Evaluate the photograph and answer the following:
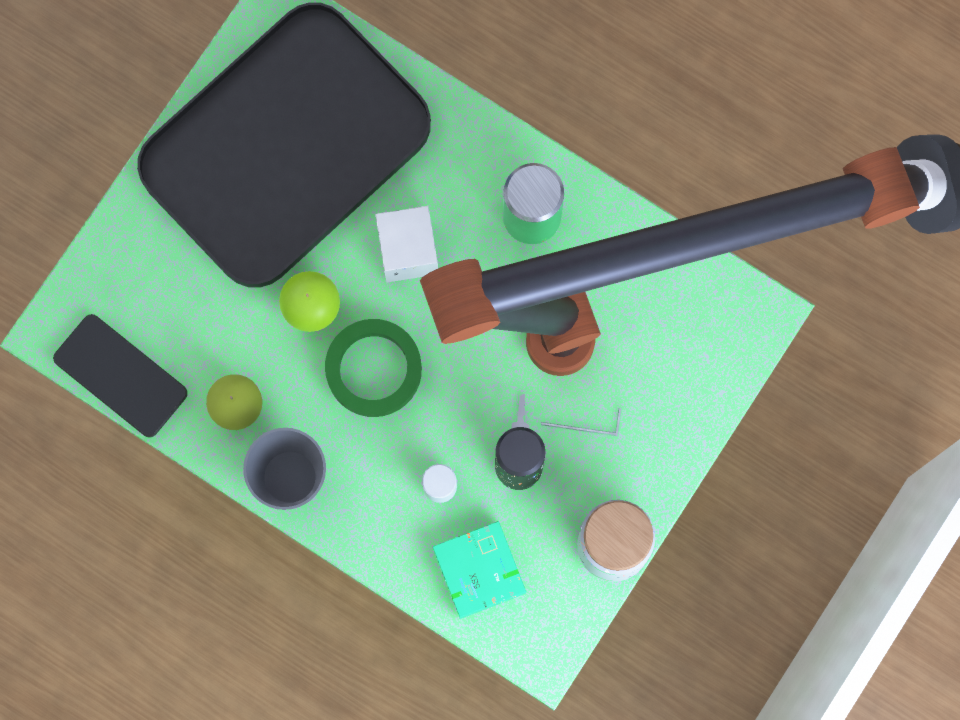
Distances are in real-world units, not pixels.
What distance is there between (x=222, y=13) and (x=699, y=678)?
3.712 feet

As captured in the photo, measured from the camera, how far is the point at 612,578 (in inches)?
110.09

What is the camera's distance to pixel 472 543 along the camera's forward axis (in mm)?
2820

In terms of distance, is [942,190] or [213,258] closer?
[942,190]

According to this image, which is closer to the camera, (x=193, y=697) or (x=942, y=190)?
(x=942, y=190)

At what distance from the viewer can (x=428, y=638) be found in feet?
11.324

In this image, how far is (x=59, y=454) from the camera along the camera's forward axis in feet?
11.462

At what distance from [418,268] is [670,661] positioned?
846mm

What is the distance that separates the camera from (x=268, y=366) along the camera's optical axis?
9.456 ft

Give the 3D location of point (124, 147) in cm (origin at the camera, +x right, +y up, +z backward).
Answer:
(-49.3, 29.4, -356.5)

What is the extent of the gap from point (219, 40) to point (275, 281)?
0.289 meters

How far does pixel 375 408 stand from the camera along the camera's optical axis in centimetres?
285.0

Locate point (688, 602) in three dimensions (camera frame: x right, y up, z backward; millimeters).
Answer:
(280, -326, -3459)

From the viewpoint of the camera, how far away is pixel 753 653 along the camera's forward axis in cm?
344.7

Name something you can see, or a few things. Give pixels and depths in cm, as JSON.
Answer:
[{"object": "box", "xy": [479, 570], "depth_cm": 281.5}, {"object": "jar", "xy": [616, 540], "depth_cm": 272.8}]

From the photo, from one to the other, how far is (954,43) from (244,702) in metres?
1.336

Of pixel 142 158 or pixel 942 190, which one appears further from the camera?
pixel 142 158

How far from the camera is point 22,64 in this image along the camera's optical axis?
11.760 feet
